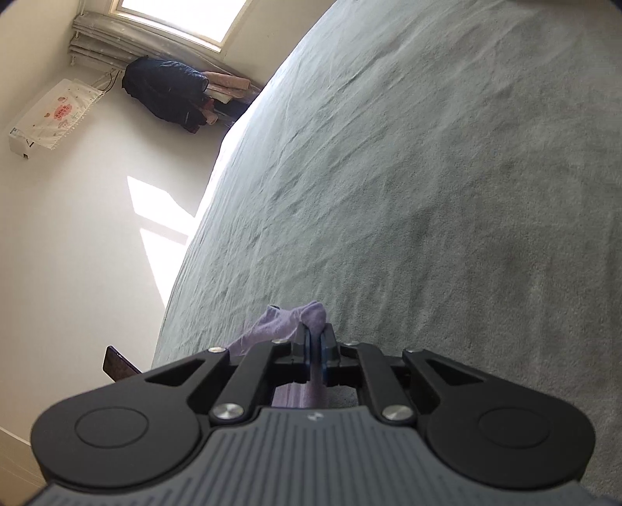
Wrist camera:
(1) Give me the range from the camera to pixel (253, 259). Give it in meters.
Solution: 0.453 meters
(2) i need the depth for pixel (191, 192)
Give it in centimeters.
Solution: 225.0 centimeters
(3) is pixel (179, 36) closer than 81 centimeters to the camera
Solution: nope
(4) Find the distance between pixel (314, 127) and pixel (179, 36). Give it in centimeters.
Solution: 262.8 centimeters
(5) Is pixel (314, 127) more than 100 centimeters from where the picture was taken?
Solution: nope
